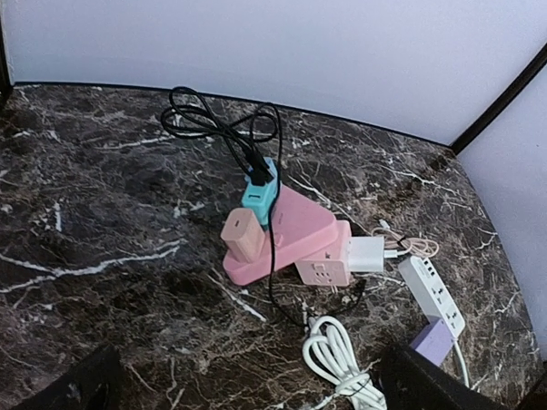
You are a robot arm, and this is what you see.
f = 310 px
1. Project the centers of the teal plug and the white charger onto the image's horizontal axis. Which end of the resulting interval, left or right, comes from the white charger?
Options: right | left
right
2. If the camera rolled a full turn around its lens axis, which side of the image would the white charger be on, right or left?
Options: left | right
right
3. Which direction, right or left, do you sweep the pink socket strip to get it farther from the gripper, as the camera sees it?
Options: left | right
right
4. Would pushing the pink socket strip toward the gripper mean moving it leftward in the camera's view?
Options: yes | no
yes
